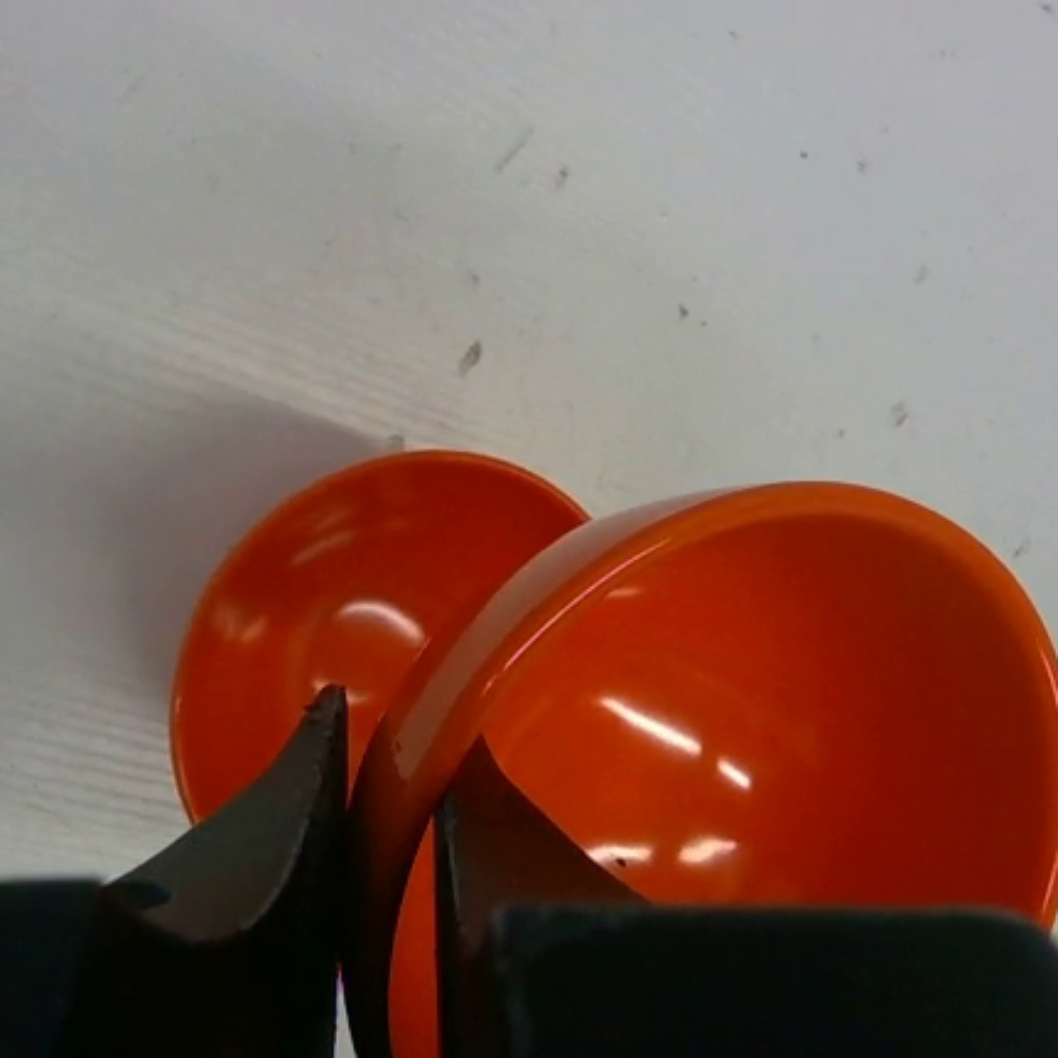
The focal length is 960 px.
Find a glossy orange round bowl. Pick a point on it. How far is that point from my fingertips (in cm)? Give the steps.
Where the fingertips would meet: at (389, 755), depth: about 14.8 cm
Glossy orange round bowl: at (386, 553), depth: about 22.0 cm
Forward = object depth - fingertip depth = 22.0 - 14.8 = 7.2 cm
Right of the fingertips: about -0.5 cm
Down from the fingertips: about -3.4 cm
Total distance = sqrt(forward^2 + right^2 + down^2) = sqrt(7.2^2 + (-0.5)^2 + (-3.4)^2) = 8.0 cm
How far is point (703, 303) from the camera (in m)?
0.286
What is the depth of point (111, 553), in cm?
23.1
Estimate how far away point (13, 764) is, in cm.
23.2
